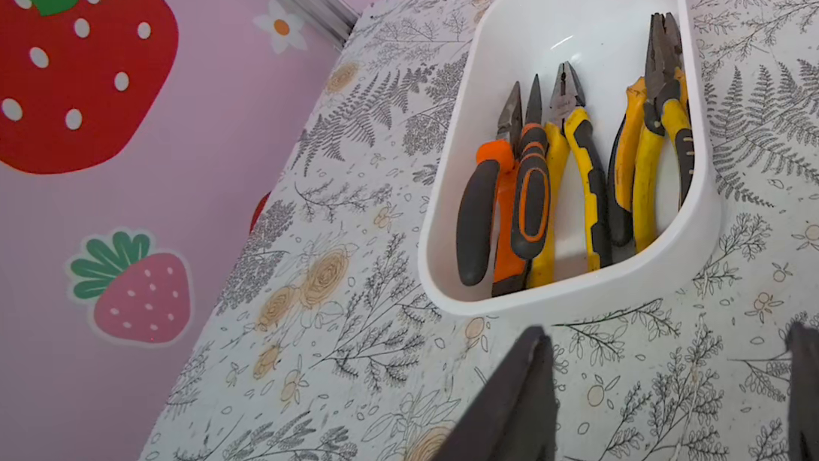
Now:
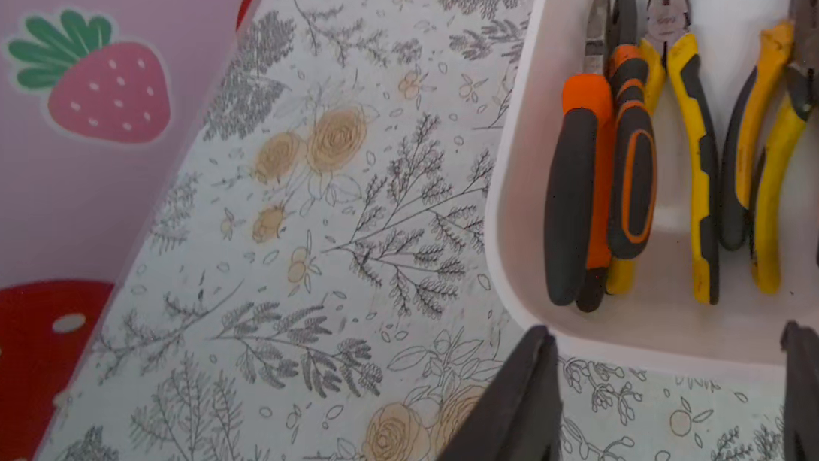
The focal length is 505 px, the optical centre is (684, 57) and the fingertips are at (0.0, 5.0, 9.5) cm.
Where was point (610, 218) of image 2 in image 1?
[512, 230]
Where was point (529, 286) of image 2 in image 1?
[448, 282]
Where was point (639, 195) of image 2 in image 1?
[532, 208]
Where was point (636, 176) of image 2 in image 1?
[530, 195]
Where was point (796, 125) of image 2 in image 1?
[654, 139]
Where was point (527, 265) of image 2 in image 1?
[443, 268]
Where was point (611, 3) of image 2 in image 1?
[523, 102]
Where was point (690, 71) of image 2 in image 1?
[582, 133]
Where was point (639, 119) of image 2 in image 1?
[535, 163]
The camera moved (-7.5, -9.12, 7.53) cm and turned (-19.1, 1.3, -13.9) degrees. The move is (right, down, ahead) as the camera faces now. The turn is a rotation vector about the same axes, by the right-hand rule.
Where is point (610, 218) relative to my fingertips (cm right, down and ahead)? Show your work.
In image 1: (512, 230)
Lens distortion: small
With the camera's turn undone = (512, 230) rotated by (19.1, -1.3, 13.9) degrees = (491, 12)
Parallax in y = 12 − 218 = -206 px
Pixels from centre = 12 − 57 = -45 px
Depth = (focal length × move down − pixels from centre × move ahead) / parallax = (505 × (-9.12) − (-45) × 7.53) / (-206) = (-4605.6 − (-338.85)) / (-206) = -4266.75 / (-206) = 20.7 cm
Right of the camera ≈ -3.0 cm
Down from the camera ≈ 6.2 cm
From the fingertips = (right, down, depth) − fingertips = (-3.0, 6.2, 20.7) − (0.0, 5.0, 9.5) = (-3.0, 1.2, 11.2) cm
Between the fingers? no
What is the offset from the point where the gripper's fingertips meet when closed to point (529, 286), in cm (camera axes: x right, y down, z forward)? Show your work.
In image 1: (448, 282)
Lens distortion: small
With the camera's turn undone = (448, 282) rotated by (19.1, -1.3, 13.9) degrees = (425, 44)
Parallax in y = 44 − 286 = -242 px
Pixels from centre = 44 − 57 = -13 px
Depth = (focal length × move down − pixels from centre × move ahead) / parallax = (505 × (-9.12) − (-13) × 7.53) / (-242) = (-4605.6 − (-97.89)) / (-242) = -4507.71 / (-242) = 18.6 cm
Right of the camera ≈ -5.7 cm
Down from the camera ≈ 7.9 cm
From the fingertips = (right, down, depth) − fingertips = (-5.7, 7.9, 18.6) − (0.0, 5.0, 9.5) = (-5.7, 2.9, 9.1) cm
Between the fingers? no
